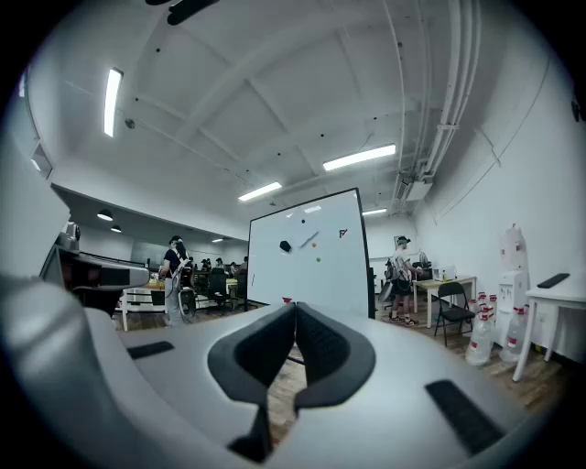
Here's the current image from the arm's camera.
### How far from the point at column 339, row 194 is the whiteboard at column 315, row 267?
about 1.9 ft

